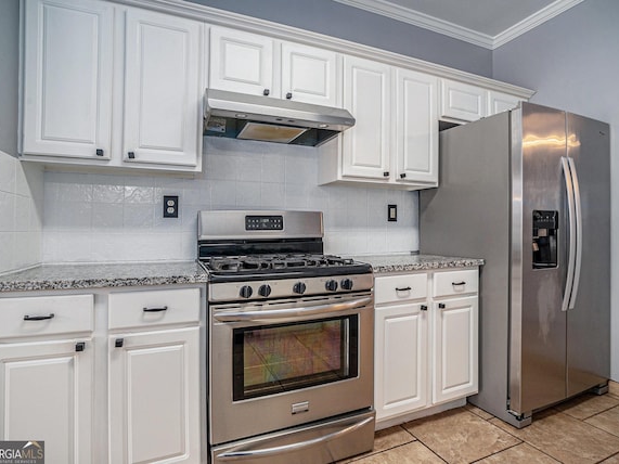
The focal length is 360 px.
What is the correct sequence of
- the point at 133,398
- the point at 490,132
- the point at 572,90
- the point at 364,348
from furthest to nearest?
1. the point at 572,90
2. the point at 490,132
3. the point at 364,348
4. the point at 133,398

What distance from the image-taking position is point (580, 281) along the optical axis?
224 centimetres

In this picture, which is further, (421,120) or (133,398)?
(421,120)

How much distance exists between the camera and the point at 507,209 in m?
2.07

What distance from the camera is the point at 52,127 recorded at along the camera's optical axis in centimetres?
169

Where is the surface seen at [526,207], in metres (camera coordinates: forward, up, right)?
(2.02, 0.14, 1.24)

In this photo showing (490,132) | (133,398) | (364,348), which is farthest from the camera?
(490,132)

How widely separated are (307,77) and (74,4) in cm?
116

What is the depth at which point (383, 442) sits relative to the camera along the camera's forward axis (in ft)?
6.33

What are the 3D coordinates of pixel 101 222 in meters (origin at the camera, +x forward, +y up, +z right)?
(2.02, 0.05, -1.14)

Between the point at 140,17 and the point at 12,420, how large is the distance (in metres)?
1.82

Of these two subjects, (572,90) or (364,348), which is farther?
(572,90)

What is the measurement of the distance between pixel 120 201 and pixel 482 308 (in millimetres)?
2281

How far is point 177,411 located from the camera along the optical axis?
5.13ft

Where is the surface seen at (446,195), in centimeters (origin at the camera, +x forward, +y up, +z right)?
(253, 26, 98)

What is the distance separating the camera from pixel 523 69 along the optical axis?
9.89 ft

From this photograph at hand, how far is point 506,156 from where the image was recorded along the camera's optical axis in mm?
2081

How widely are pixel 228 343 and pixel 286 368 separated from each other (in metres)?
0.32

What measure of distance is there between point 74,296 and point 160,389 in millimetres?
516

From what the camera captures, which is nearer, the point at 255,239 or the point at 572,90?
the point at 255,239

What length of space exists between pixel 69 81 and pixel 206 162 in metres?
0.76

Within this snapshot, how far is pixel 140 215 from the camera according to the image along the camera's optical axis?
6.88 feet

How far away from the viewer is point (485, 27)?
3099mm
